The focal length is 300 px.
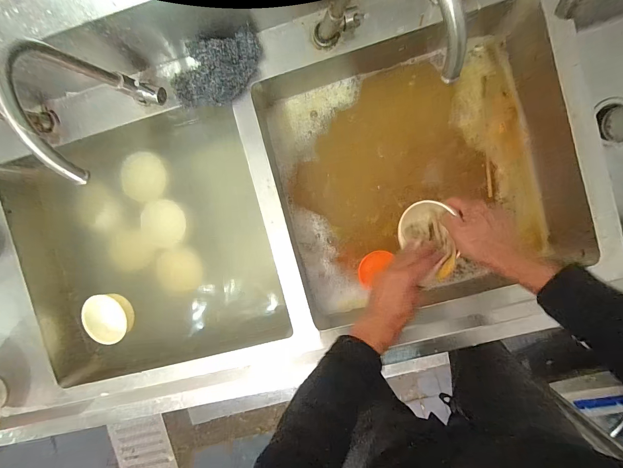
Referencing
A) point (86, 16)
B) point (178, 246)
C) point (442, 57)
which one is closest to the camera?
point (86, 16)

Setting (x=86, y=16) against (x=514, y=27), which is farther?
(x=514, y=27)

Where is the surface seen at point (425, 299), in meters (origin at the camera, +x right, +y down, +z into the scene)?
(0.241, 0.138, 0.641)

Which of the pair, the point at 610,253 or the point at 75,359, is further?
the point at 75,359

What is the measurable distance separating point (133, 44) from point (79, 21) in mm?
69

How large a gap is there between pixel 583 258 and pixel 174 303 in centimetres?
88.4

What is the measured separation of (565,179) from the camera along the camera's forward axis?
547 mm

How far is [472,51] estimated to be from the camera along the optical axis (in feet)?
2.062

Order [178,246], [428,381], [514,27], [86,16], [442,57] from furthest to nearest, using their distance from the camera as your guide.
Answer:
[428,381] → [178,246] → [442,57] → [514,27] → [86,16]

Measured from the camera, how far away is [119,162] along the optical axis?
27.33 inches

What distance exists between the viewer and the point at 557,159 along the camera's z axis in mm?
550

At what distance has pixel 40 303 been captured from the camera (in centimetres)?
64.0

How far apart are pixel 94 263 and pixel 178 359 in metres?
0.311

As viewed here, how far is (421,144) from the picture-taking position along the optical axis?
0.633 m

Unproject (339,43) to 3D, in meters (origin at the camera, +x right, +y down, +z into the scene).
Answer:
(0.048, -0.324, 0.518)

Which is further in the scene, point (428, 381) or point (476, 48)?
point (428, 381)

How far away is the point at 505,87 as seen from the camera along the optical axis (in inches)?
24.28

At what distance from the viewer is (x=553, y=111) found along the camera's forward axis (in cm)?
52.3

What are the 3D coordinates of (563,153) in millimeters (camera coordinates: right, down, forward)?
(440, -140, 530)

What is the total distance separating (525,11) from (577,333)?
520 millimetres

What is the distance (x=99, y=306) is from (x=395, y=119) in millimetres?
773

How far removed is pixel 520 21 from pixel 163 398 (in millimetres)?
954

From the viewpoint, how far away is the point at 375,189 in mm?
649
